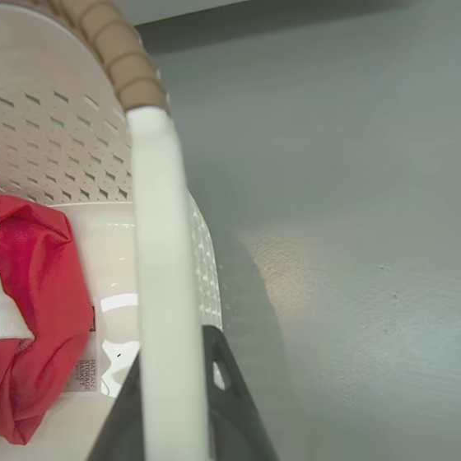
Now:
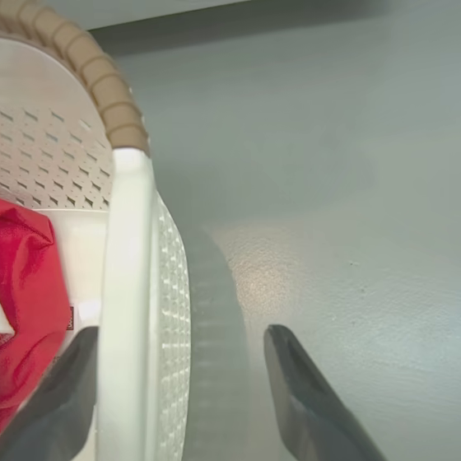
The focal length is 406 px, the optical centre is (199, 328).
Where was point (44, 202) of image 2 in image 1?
[57, 198]
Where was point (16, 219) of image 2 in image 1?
[30, 217]
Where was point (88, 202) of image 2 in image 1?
[103, 194]
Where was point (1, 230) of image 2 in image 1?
[15, 230]
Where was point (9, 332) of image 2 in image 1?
[29, 337]
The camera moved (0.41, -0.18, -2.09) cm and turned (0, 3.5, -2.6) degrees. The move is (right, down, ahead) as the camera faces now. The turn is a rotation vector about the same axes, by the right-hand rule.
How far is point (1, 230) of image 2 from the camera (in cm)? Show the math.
Same point in image 1: (15, 230)
Lens distortion: small
Corrected for the turn = (15, 230) rotated by (0, -3.5, 2.6) degrees = (-11, 218)
Parallax in x = -11 - 1 = -12 px
Pixels from centre = -11 - 199 = -210 px
Depth = (focal length * move right - pixels from centre * move ahead) / parallax = (406 * 0.41 - (-210) * (-2.09)) / (-12) = (166.46 - 438.9) / (-12) = -272.44 / (-12) = 22.7 cm
